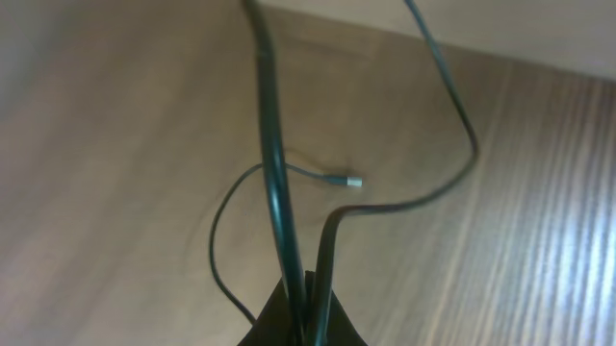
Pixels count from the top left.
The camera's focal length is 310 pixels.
Q: Estimate, in the real 3D scene, the distance from the surface at column 106, row 48 to the surface at column 356, row 91. Give it in centimetres. Round it.
A: I'd say 31 cm.
Q: Roughly how much farther back than the surface at column 299, row 214 is the surface at column 106, row 48, in centimetres? Round it.
A: The surface at column 106, row 48 is 11 cm farther back.
Q: Between the surface at column 510, row 51 and the surface at column 538, row 14, what's the distance, in centimetres? Round it.
A: approx 4 cm
Q: What is the distance between the camera and the surface at column 172, row 140, in centimetres? Round it.
A: The surface at column 172, row 140 sits about 32 cm away.
